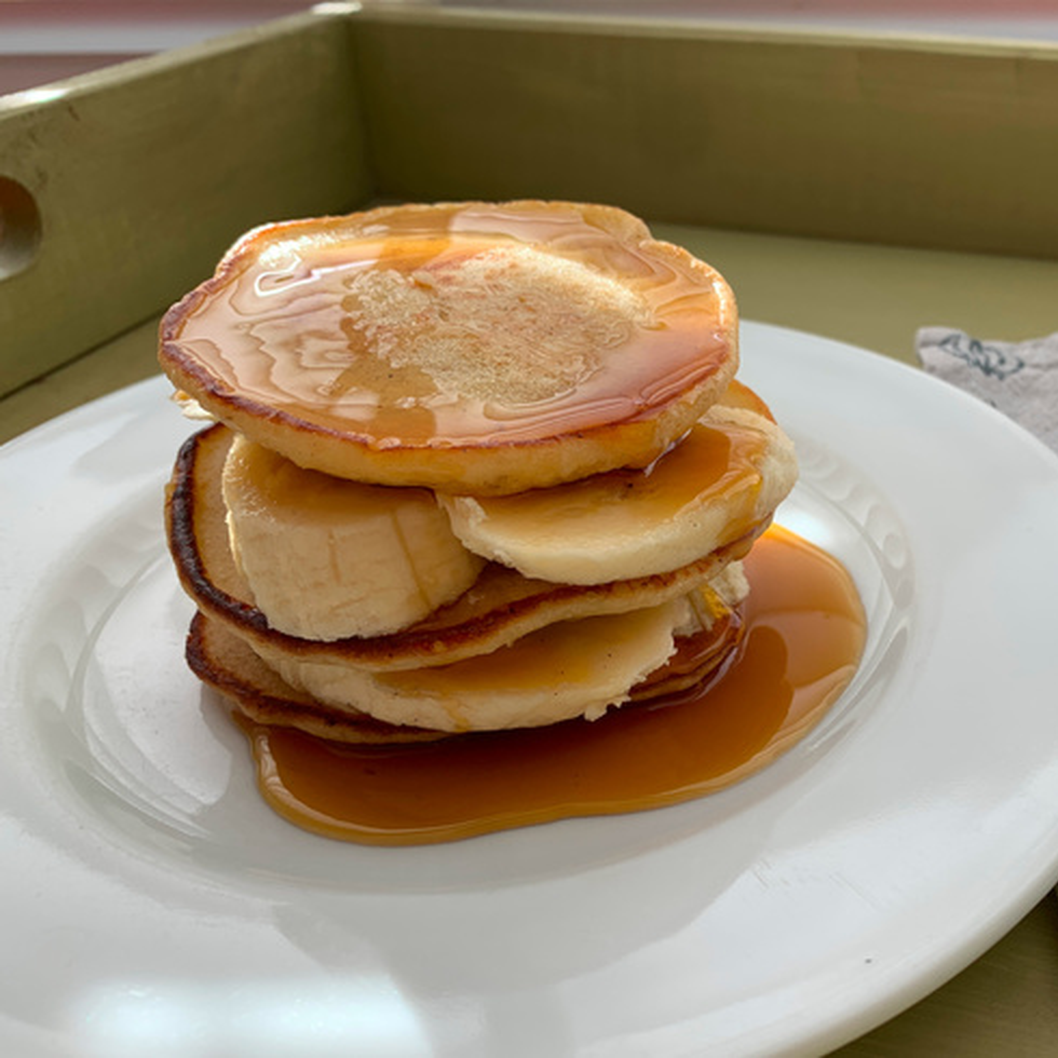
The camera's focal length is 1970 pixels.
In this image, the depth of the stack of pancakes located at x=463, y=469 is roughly 241 mm.
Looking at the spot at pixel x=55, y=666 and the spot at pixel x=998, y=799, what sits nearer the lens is the spot at pixel x=998, y=799.
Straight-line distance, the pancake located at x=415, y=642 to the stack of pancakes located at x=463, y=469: 26 mm.
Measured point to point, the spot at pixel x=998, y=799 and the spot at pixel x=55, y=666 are 130 mm apart.
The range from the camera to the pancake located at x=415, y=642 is 252 mm.
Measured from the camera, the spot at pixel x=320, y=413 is 246 mm away.
